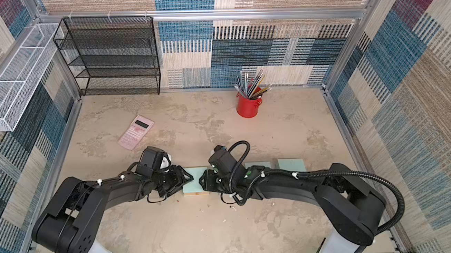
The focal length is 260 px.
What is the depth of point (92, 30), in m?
1.021
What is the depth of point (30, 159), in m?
0.908
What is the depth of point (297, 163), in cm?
95.5
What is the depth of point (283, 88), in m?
1.267
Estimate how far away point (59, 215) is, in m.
0.468
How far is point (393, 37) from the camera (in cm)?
85.9
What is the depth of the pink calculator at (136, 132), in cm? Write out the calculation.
Endpoints: (124, 147), (147, 117)
Real span ≈ 15.6 cm
Span in the image = √((147 − 124)² + (147 − 117)²) = 38 px
Depth = focal length × real span / span in the image = 260 × 15.6 / 38 = 106.7 cm
